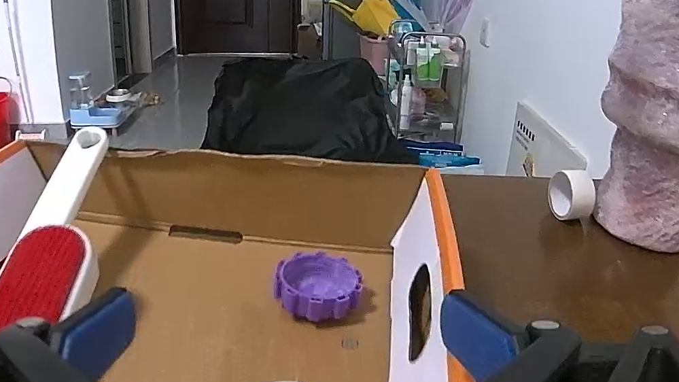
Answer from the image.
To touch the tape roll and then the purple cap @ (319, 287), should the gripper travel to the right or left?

Left.

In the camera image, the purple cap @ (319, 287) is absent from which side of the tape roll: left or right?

Right.

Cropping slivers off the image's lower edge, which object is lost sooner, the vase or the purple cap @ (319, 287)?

The purple cap.

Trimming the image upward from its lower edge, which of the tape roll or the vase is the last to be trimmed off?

The vase.

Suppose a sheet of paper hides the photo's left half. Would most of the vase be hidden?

No.

